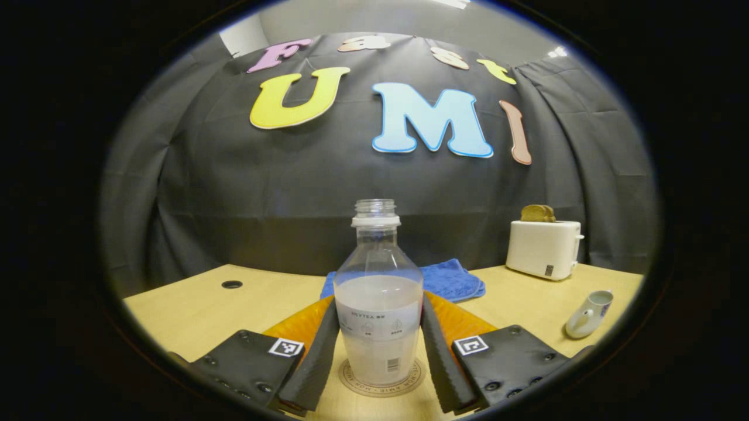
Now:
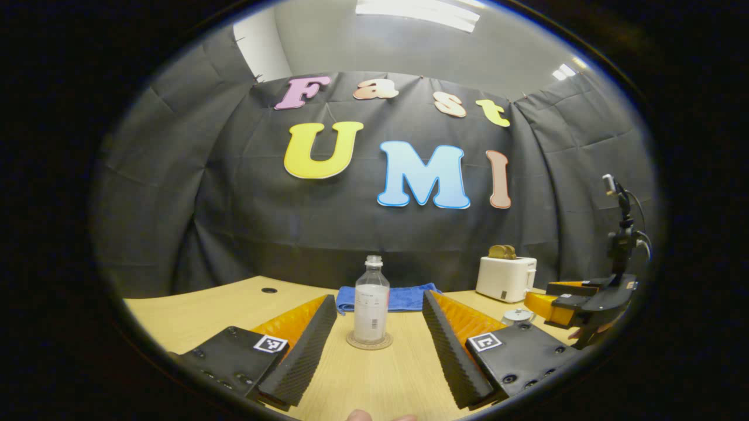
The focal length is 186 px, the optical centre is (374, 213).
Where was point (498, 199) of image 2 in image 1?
[519, 153]
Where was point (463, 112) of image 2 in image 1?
[466, 66]
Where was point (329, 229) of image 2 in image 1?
[307, 190]
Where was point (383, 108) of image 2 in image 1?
[373, 57]
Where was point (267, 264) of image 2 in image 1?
[233, 247]
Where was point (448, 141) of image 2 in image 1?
[455, 86]
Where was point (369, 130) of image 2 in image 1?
[357, 74]
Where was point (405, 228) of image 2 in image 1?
[414, 184]
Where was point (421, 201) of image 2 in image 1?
[432, 146]
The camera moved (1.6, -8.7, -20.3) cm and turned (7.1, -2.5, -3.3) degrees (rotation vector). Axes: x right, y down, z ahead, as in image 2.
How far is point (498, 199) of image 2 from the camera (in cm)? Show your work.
In image 1: (519, 153)
Lens distortion: too large to triangulate
Depth by eye ≈ 71.7 cm
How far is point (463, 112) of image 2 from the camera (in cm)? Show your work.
In image 1: (466, 66)
Lens distortion: too large to triangulate
Depth by eye ≈ 82.1 cm
